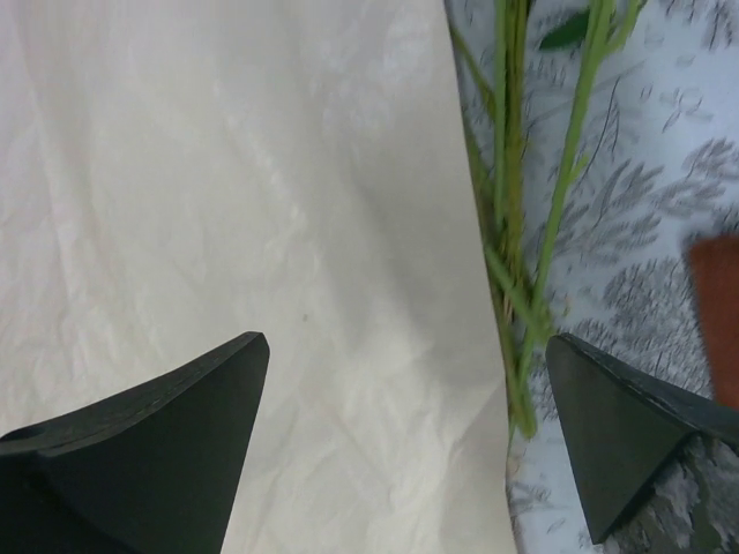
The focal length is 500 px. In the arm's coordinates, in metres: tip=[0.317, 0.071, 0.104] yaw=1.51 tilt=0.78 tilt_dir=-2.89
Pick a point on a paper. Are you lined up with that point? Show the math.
Paper: pixel (191, 178)
Spot straight below the gripper: (467, 292)
Gap right in the image ≈ -0.157 m
Gap up in the image ≈ 0.059 m
Image right, in the arm's axes = (cos(yaw), sin(yaw)) = (cos(1.51), sin(1.51)) = (0.061, 0.998)
Image up, in the arm's axes = (-sin(yaw), cos(yaw)) = (-0.998, 0.061)
Move = gap right × image right + gap up × image up = -0.157 × (0.061, 0.998) + 0.059 × (-0.998, 0.061) = (-0.068, -0.153) m
New position = tip + move = (0.317, 0.071) + (-0.068, -0.153) = (0.249, -0.082) m
Length of the move = √((-0.068)² + (-0.153)²) = 0.167 m
Lined up (within 0.02 m)? 0.167 ≥ 0.02, so no
